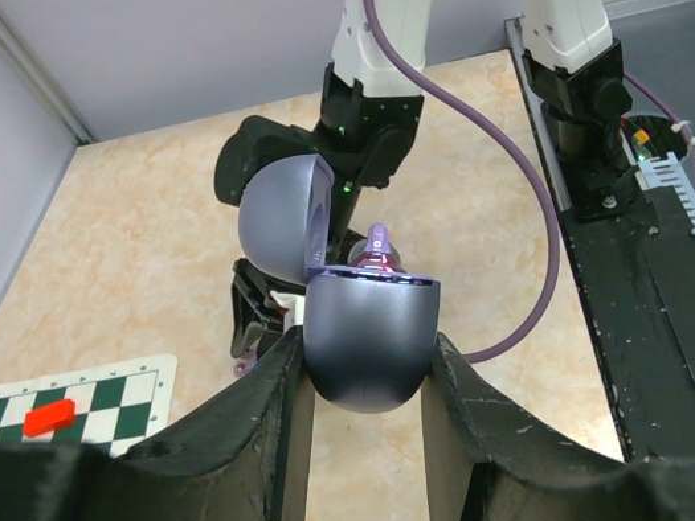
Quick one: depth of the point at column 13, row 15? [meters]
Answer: 0.863 m
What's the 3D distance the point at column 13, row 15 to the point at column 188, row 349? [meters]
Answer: 0.613 m
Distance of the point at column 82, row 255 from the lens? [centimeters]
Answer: 77.8 cm
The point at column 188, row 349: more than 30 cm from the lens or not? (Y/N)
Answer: Y
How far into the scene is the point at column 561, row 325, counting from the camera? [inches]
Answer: 20.2 in
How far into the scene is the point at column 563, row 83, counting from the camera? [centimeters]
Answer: 51.7 cm
